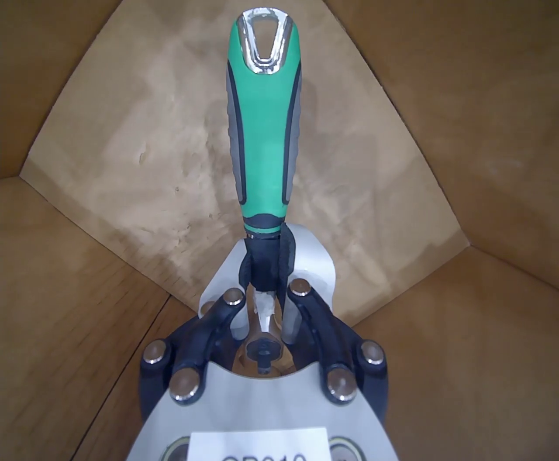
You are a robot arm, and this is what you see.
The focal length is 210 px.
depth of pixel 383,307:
18.9cm
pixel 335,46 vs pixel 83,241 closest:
pixel 335,46
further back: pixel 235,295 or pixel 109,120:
pixel 109,120
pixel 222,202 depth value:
15.3cm
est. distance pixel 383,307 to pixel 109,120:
25.3cm
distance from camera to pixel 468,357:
12.4cm
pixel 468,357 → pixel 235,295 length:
15.4cm
